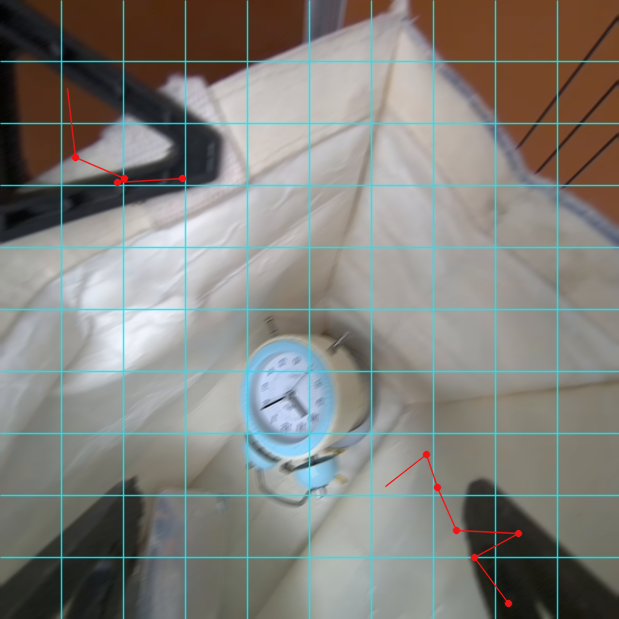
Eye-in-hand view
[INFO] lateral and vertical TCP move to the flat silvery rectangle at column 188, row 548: Left: 3.6 in, then down: 7.5 in.
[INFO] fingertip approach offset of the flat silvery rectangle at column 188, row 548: 3.9 in.
